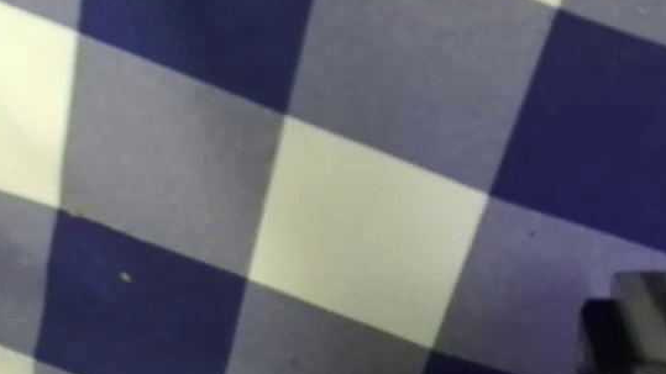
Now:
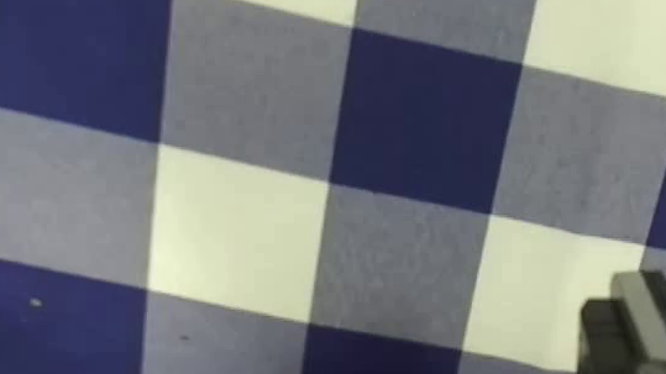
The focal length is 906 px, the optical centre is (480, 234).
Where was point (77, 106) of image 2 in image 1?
[189, 51]
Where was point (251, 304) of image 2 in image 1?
[367, 316]
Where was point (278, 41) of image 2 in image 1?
[458, 7]
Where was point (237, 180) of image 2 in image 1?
[375, 171]
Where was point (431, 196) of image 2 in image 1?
[614, 227]
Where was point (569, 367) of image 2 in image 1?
out of view
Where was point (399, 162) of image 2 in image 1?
[583, 180]
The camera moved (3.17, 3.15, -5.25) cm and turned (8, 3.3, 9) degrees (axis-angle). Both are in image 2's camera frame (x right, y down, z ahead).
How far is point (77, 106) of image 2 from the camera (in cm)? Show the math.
In image 1: (189, 51)
Lens distortion: small
Without the rotation = (189, 51) rotated by (-8, -3.3, -9) degrees = (120, 229)
Disparity in y = 229 - 106 = 123 px
Pixels from centre = 229 - 234 = -5 px
Depth = (focal length * move down - pixels from centre * move ahead) / disparity = (906 * 3.15 - (-5) * (-5.25)) / 123 = (2853.9 - 26.25) / 123 = 2827.65 / 123 = 23.0 cm
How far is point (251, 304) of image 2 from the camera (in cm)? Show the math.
In image 1: (367, 316)
Lens distortion: small
Without the rotation = (367, 316) rotated by (-8, -3.3, -9) degrees = (335, 468)
Disparity in y = 468 - 304 = 164 px
Pixels from centre = 468 - 234 = 234 px
Depth = (focal length * move down - pixels from centre * move ahead) / disparity = (906 * 3.15 - 234 * (-5.25)) / 164 = (2853.9 - (-1228.5)) / 164 = 4082.4 / 164 = 24.9 cm
